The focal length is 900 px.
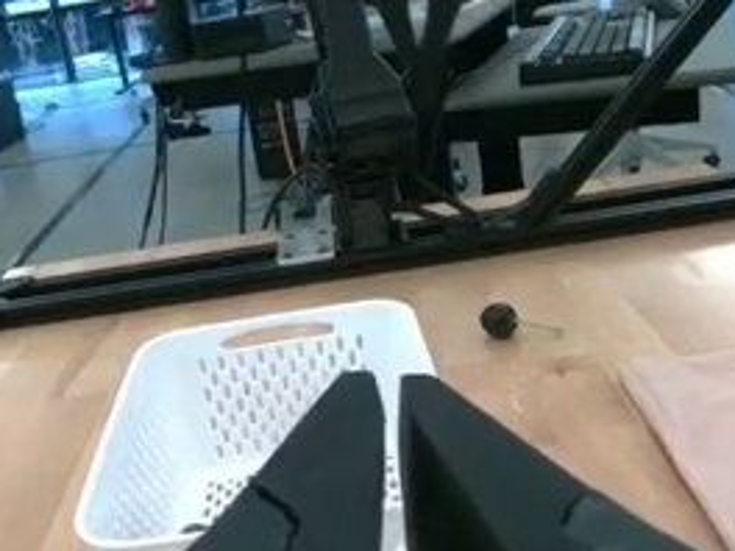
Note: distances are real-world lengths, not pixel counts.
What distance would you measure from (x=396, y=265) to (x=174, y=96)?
1.932 feet

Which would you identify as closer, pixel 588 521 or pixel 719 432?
pixel 588 521

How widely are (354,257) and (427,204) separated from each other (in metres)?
0.094

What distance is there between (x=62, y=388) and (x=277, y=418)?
22.4 cm

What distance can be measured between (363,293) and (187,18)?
0.688 m

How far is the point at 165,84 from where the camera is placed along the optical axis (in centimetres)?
123.1

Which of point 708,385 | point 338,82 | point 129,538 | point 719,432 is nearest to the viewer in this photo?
point 129,538

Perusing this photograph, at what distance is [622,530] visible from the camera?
6.9cm

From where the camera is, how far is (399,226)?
2.632 ft

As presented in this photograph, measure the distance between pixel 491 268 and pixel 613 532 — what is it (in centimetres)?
69.3

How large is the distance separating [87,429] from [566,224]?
434 millimetres

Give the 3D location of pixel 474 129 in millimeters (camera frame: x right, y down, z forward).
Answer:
(130, -181, 1122)

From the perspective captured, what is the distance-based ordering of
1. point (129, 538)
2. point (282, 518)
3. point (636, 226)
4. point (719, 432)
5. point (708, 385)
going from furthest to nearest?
point (636, 226) → point (708, 385) → point (719, 432) → point (129, 538) → point (282, 518)

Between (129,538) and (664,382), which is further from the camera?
(664,382)

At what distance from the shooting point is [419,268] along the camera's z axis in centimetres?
77.8

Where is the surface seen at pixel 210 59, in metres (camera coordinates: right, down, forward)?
(-0.223, -0.304, 1.255)

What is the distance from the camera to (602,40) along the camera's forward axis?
119.5cm

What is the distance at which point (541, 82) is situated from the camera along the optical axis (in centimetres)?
110.5

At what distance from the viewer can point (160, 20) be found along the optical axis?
4.131 feet

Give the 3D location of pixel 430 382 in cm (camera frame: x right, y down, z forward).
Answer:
(0.7, 1.2, 10.3)

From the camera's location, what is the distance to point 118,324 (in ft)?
2.481

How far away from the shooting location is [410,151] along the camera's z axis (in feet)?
2.481

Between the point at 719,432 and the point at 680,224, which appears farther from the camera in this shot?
the point at 680,224
